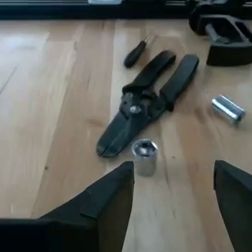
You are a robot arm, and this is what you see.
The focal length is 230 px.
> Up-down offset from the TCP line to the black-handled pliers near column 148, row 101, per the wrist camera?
up 0.009 m
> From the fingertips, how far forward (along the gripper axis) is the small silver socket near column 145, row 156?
0.043 m
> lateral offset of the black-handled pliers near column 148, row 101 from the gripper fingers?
left 0.017 m
